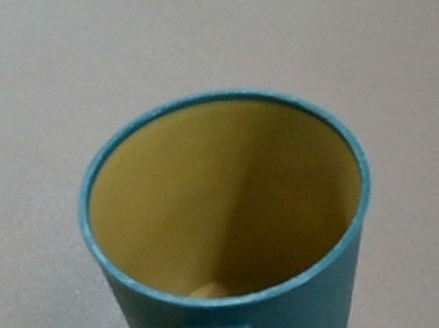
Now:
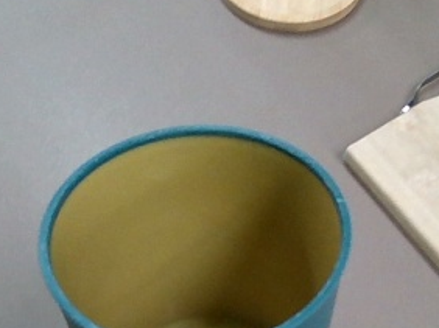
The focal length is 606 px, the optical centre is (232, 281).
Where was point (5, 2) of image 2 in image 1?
out of view
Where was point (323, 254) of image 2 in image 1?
moved
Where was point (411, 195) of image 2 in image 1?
out of view
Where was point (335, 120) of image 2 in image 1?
out of view
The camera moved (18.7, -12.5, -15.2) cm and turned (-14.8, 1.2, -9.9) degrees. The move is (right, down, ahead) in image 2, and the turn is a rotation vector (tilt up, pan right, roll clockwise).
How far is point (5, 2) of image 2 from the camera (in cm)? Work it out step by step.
Match in image 1: out of view, so can't triangulate
Depth ≈ 52.8 cm
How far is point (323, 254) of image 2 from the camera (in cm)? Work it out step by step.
Match in image 1: it moved, so can't triangulate
Depth ≈ 18.1 cm
